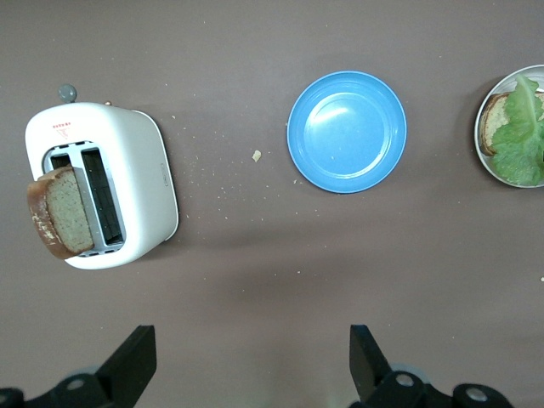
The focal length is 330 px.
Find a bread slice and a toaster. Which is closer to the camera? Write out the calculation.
Bread slice: at (57, 210), depth ≈ 38.2 cm
Toaster: at (112, 144), depth ≈ 42.0 cm
Comparison: 38.2 < 42.0
Closer to the camera: bread slice
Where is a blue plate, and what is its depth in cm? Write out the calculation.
Position in the image: (346, 127)
Edges: (347, 71), (347, 192)
Span in pixels = 192 − 71 = 121 px
Physical span ≈ 19.9 cm
Distance from the camera = focal length × physical span / span in pixels = 330 × 19.9 / 121 = 54.3 cm
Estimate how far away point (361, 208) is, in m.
0.59
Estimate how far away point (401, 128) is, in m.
0.55
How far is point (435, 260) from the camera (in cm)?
60.7
